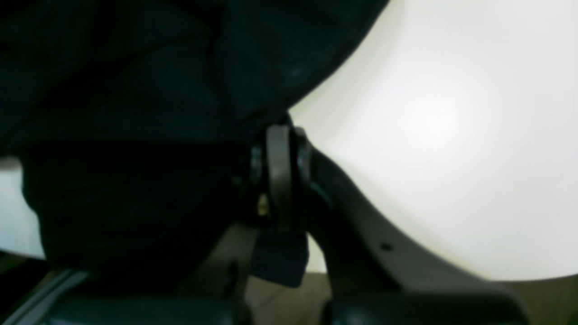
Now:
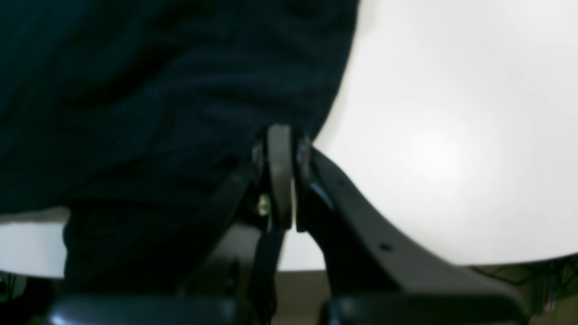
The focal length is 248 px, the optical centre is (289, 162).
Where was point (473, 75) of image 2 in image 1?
[548, 35]
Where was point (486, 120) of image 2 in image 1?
[544, 103]
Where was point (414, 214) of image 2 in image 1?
[423, 214]
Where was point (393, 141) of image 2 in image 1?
[416, 121]
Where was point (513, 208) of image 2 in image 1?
[541, 215]
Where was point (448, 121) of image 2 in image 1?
[495, 99]
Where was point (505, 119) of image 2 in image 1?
[569, 104]
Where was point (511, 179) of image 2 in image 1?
[550, 182]
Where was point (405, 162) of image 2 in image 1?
[425, 150]
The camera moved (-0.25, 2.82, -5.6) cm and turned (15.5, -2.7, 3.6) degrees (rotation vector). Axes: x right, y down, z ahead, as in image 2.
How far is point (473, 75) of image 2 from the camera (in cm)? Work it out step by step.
Match in image 1: (548, 35)
Lens distortion: too large to triangulate
Depth by eye ≈ 19.9 cm
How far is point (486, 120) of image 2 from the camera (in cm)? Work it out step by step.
Match in image 1: (544, 103)
Lens distortion: small
Corrected for the turn = (544, 103) rotated by (-15.5, 2.7, -3.6) degrees = (557, 154)
Disparity in x = 557 − 486 = 71 px
Pixels from centre = 557 − 289 = 268 px
Depth = (focal length × move right − pixels from centre × move ahead) / disparity = (248 × (-0.25) − 268 × (-5.6)) / 71 = (-62 − (-1500.8)) / 71 = 1438.8 / 71 = 20.3 cm
